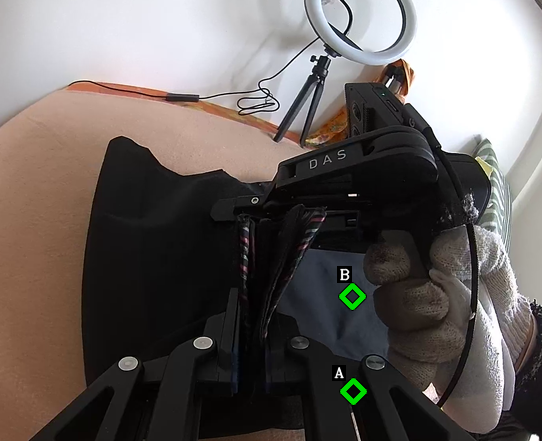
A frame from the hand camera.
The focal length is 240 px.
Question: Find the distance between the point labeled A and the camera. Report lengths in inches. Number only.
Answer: 2.3

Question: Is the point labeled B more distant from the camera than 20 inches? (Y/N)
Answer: N

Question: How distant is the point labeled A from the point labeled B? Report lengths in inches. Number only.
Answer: 6.8

